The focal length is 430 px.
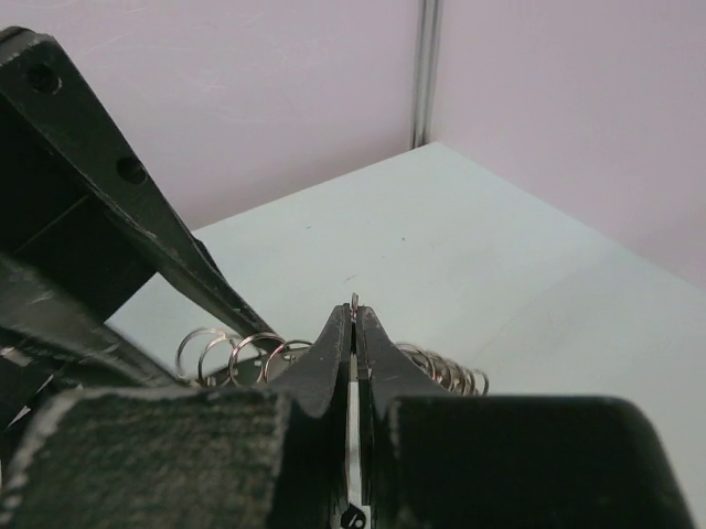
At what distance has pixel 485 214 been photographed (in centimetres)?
72.9

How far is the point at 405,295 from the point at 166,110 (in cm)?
44.9

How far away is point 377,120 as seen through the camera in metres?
0.878

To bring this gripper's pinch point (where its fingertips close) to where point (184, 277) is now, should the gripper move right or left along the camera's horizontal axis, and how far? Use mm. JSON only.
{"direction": "left", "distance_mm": 59}

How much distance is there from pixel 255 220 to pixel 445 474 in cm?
72.9

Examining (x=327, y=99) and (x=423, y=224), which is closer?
(x=423, y=224)

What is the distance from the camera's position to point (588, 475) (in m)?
0.030

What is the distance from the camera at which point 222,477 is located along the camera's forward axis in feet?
0.100

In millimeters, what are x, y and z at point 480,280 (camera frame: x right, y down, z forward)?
(174, 19, 614)

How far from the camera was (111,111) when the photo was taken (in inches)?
23.69

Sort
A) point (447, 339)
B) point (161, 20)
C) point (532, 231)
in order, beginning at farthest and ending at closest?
1. point (532, 231)
2. point (161, 20)
3. point (447, 339)

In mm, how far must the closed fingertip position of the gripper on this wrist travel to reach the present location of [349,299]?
446

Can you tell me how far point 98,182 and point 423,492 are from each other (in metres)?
0.144

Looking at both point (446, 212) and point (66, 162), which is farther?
point (446, 212)

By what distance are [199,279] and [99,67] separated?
574 millimetres

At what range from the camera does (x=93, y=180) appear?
13.5 centimetres

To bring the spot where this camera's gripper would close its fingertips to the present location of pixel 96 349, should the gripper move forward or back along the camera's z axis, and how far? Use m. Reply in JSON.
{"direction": "back", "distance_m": 0.020}

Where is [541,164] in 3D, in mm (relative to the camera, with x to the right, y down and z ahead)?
(314, -176, 737)

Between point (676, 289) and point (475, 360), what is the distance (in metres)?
0.315

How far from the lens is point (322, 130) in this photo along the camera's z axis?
0.816 meters

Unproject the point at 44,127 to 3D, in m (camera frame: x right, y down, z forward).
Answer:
(-0.092, -0.041, 0.125)

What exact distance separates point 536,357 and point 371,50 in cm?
60.3

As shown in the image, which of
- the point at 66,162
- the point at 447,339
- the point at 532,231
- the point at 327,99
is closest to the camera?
the point at 66,162

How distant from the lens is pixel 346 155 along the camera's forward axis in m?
0.880

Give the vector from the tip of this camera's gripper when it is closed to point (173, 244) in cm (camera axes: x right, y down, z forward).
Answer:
(-6.1, -2.5, -0.4)

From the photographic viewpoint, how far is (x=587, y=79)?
0.615 m

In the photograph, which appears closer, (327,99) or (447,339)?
(447,339)
